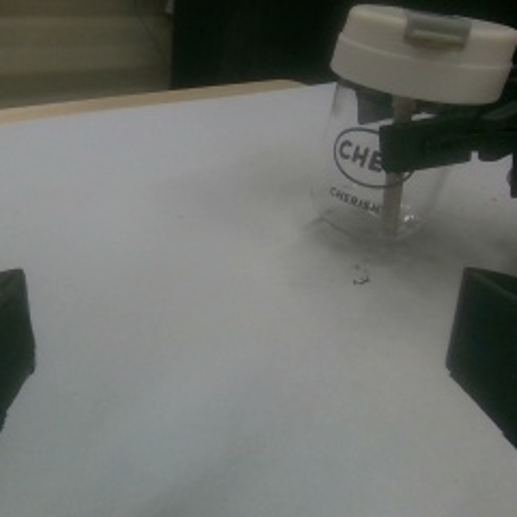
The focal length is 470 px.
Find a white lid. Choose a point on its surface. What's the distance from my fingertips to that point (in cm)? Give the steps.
Where the fingertips would meet: pixel (233, 289), depth ~ 11.4 cm
White lid: pixel (423, 57), depth ~ 21.0 cm
Forward = object depth - fingertip depth = 21.0 - 11.4 = 9.6 cm
Right of the fingertips ~ 9.4 cm
Down from the fingertips ~ -9.9 cm
Total distance = sqrt(forward**2 + right**2 + down**2) = sqrt(9.6**2 + 9.4**2 + (-9.9)**2) = 16.7 cm
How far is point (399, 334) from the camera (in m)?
0.23
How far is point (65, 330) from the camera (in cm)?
20.6
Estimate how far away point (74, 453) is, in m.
0.16
